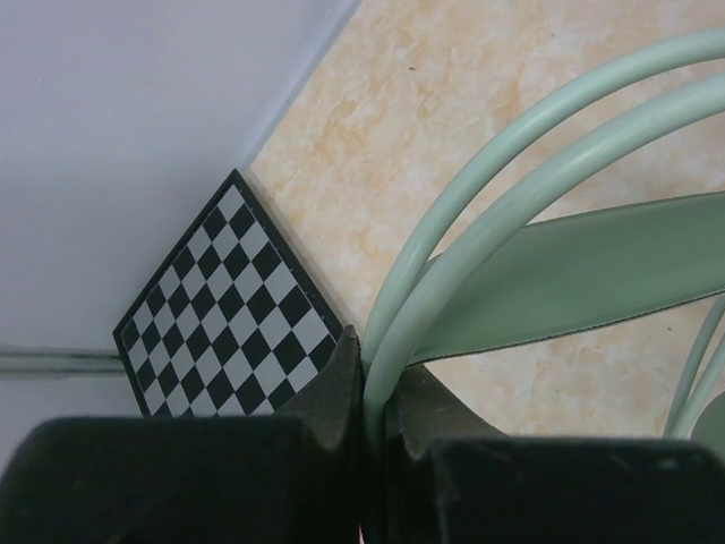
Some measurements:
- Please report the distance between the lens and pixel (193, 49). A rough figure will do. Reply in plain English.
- I'd estimate 54 cm.
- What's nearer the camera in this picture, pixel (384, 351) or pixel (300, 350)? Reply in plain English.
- The closer one is pixel (384, 351).
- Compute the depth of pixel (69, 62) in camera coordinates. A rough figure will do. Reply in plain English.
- Close to 48 cm.
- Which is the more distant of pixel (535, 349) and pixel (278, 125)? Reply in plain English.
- That would be pixel (278, 125).
